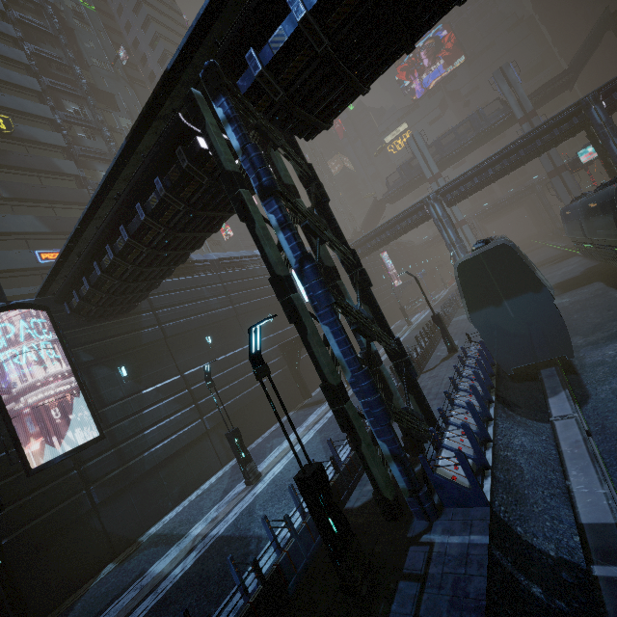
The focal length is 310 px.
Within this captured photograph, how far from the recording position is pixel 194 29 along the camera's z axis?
267 inches

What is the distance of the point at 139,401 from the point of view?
15.9 metres

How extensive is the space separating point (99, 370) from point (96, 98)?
41.8m

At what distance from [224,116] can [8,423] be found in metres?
13.7

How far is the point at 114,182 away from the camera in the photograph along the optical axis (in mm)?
9977

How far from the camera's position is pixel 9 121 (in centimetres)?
2570

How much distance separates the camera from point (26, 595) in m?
10.9

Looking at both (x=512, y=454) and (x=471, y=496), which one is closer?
(x=471, y=496)

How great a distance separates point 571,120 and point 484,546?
34.1 metres

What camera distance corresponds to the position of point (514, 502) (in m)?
7.02

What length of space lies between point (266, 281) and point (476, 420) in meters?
21.3

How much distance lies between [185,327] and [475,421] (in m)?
16.7

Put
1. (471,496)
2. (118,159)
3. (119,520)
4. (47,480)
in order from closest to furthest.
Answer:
(471,496), (118,159), (47,480), (119,520)

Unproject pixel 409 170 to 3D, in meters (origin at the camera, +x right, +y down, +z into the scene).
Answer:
(18.15, -24.93, 55.59)

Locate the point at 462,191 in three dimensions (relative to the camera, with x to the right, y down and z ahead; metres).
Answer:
(15.41, -11.74, 30.92)

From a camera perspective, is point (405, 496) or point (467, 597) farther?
point (405, 496)

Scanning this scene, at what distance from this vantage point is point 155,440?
15.7 m

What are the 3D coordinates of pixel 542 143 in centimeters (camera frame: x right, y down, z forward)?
(2067, -1462, 2728)

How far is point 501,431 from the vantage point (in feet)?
30.7

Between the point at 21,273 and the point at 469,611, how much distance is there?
3050 centimetres

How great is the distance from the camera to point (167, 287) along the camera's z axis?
19.7m

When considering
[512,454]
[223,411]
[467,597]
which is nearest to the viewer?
[467,597]

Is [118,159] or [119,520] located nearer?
[118,159]
